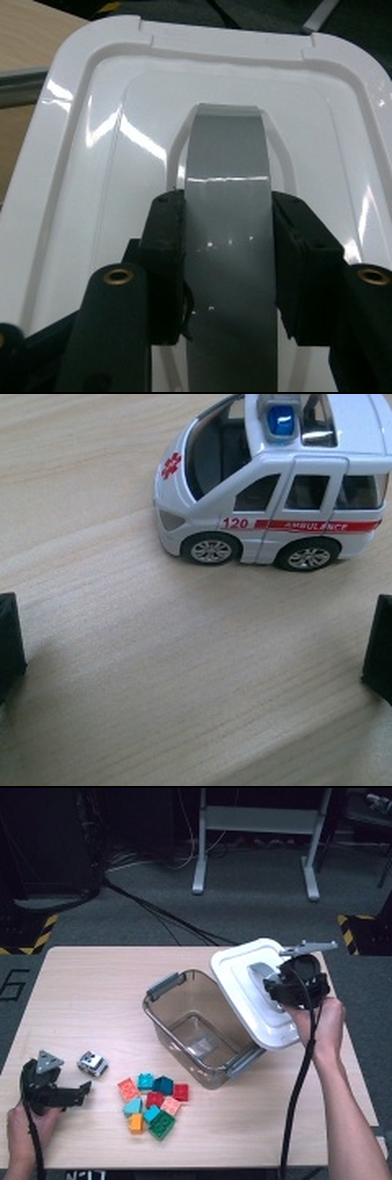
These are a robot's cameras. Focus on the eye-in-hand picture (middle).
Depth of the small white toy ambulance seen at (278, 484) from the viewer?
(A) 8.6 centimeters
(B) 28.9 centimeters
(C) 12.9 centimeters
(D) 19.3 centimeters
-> A
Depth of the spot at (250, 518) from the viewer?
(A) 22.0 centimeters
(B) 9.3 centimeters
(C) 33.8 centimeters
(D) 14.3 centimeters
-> B
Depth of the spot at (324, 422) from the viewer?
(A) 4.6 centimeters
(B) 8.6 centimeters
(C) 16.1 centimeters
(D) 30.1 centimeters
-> B
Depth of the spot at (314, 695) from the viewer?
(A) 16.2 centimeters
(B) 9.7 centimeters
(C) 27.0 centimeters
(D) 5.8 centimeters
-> B
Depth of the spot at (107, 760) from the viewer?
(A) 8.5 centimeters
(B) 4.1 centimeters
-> A
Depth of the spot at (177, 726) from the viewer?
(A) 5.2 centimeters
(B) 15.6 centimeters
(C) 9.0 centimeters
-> C
